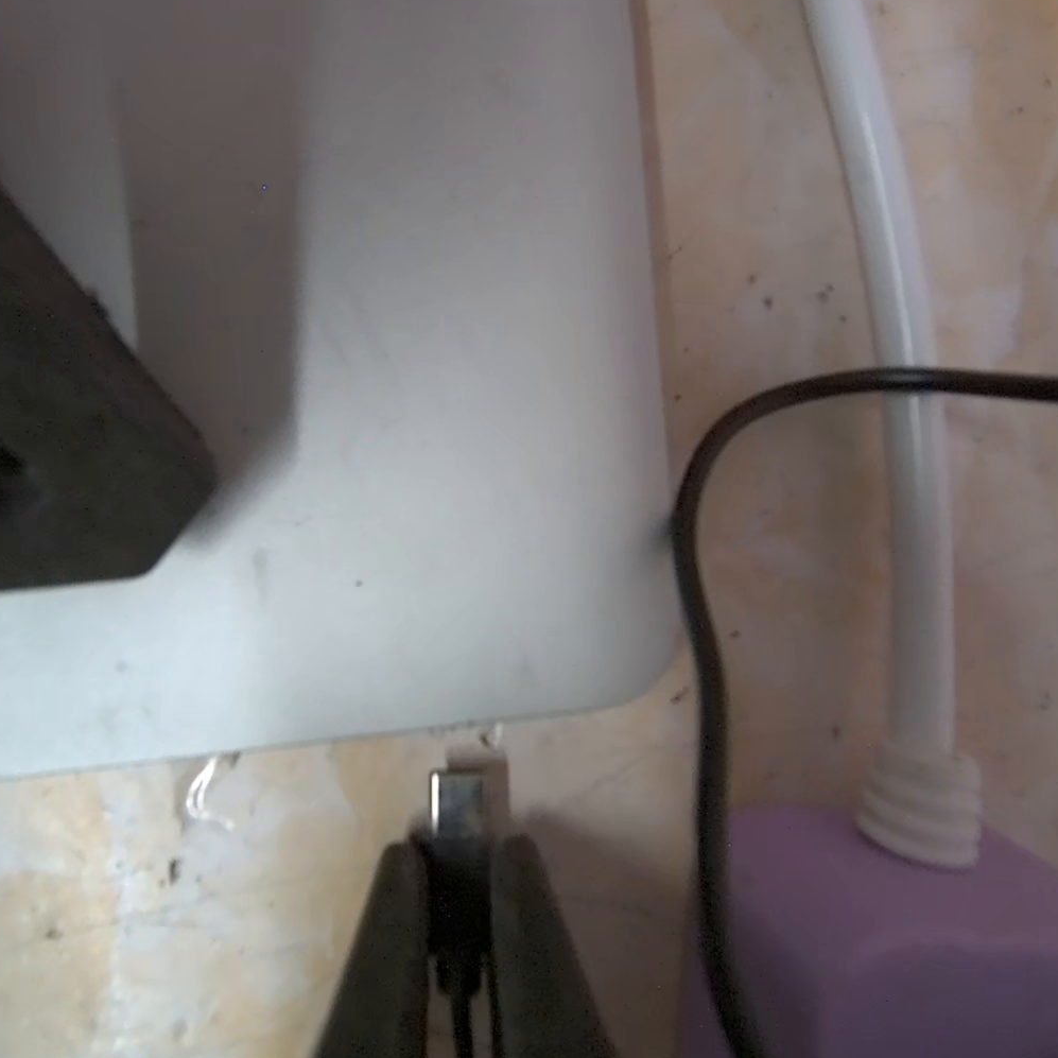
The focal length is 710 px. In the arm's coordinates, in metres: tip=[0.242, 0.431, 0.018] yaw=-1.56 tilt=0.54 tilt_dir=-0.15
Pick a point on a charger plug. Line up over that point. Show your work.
Charger plug: at (460, 810)
Going straight down, the gripper lands at: (455, 906)
Gap right in the image ≈ 0.000 m
Gap up in the image ≈ 0.012 m
Image right, in the arm's axes = (cos(yaw), sin(yaw)) = (cos(-1.56), sin(-1.56)) = (0.011, -1.000)
Image up, in the arm's axes = (-sin(yaw), cos(yaw)) = (1.000, 0.011)
Move = gap right · image right + gap up · image up = 0.000 · (0.011, -1.000) + 0.012 · (1.000, 0.011) = (0.012, 0.000) m
Goal = tip + move = (0.242, 0.431) + (0.012, 0.000) = (0.254, 0.431) m
Length of the move = √(0.012² + 0.000²) = 0.012 m
Lined up before moving (within 0.02 m)? 0.012 < 0.02, so yes
